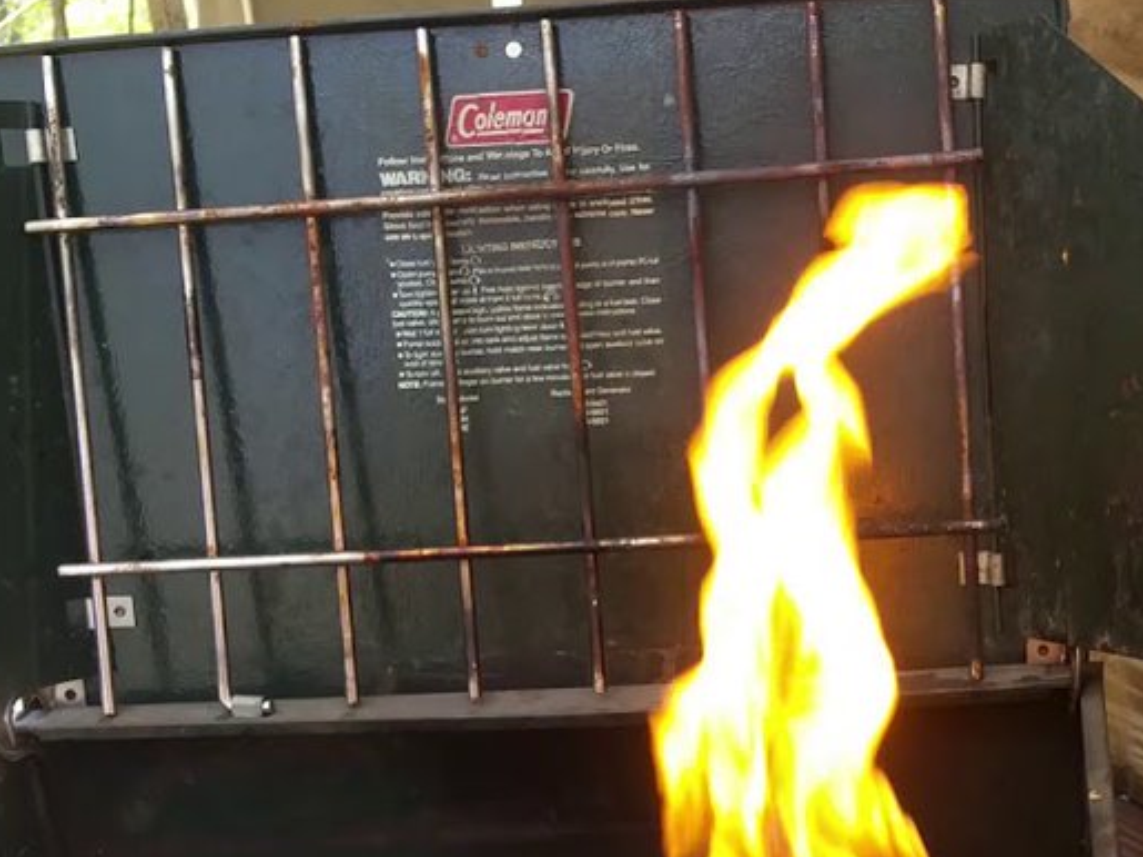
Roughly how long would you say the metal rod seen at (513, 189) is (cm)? 35.9 centimetres
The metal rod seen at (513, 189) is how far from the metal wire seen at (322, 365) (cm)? 10.1 centimetres
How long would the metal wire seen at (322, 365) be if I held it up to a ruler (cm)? 25.7 centimetres
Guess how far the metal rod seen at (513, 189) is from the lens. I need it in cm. 99.0 centimetres
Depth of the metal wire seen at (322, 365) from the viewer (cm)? 101.1 centimetres
